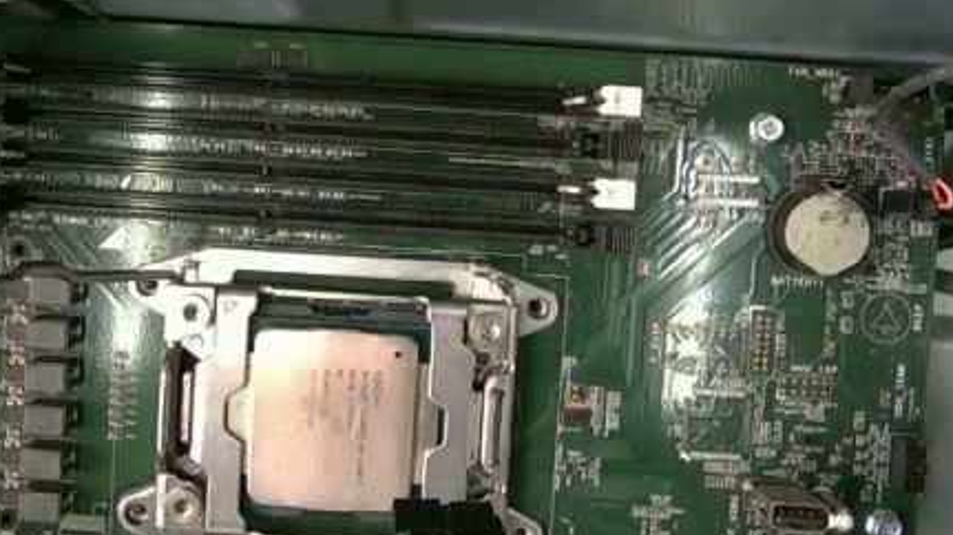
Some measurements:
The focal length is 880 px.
Question: Does the width of the coin battery exceed 1 centimeter? Write 1 for yes and 0 for no.
Answer: 1

Question: distance from camera to the cpu cover?
Answer: 20.4 centimeters.

Question: I need the actual distance from the cpu cover at (472, 401) to the coin battery at (819, 226), not the on-screen one.
Answer: 9.1 centimeters.

